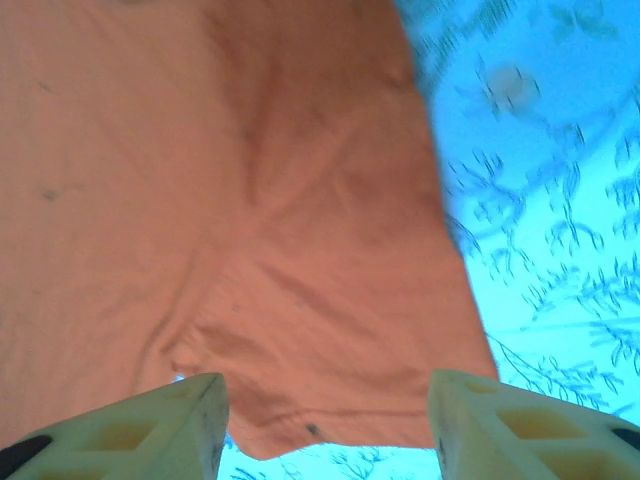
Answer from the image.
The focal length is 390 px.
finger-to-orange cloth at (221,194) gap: 127 millimeters
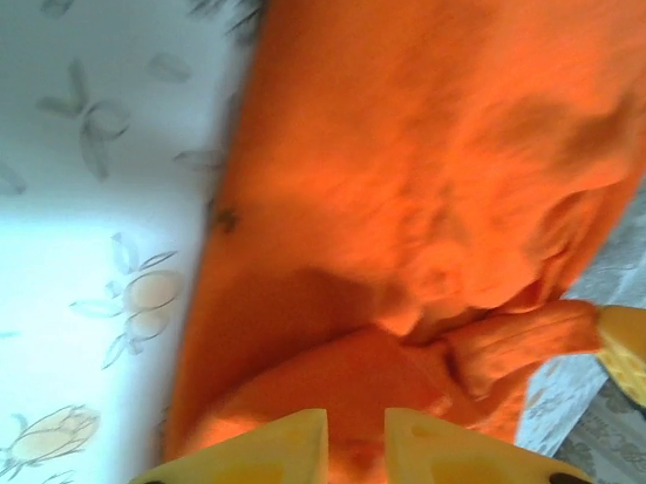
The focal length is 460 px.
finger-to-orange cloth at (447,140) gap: 85 millimeters
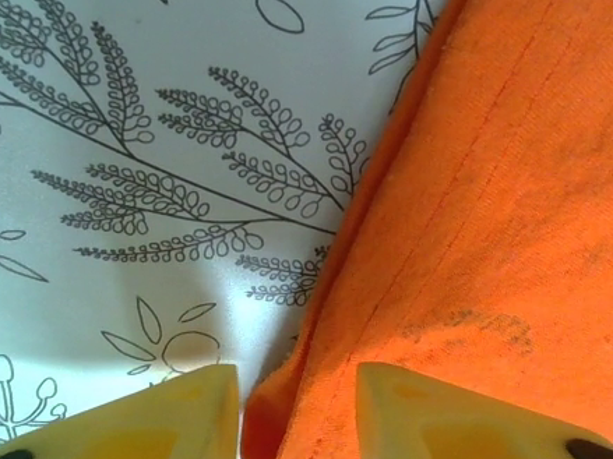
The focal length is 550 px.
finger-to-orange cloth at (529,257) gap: 48 millimeters
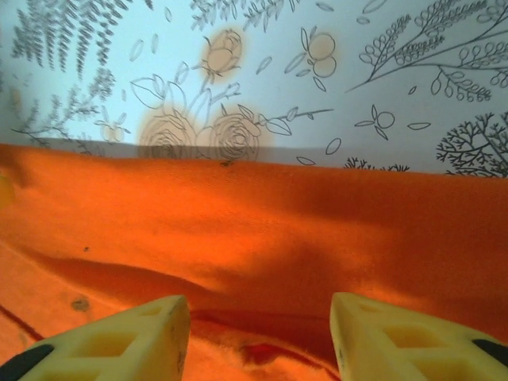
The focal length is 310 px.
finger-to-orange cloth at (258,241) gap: 39 millimeters
